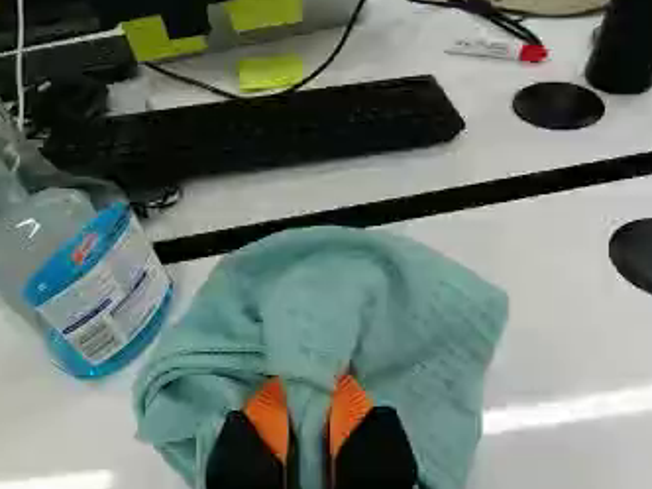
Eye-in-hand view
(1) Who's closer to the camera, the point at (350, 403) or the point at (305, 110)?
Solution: the point at (350, 403)
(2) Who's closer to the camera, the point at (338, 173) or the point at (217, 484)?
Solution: the point at (217, 484)
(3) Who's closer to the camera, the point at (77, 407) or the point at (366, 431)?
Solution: the point at (366, 431)
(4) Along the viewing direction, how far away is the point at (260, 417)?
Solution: roughly 13.4 centimetres
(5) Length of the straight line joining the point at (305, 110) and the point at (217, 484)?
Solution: roughly 46.4 centimetres
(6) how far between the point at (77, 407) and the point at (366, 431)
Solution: roughly 29.4 centimetres
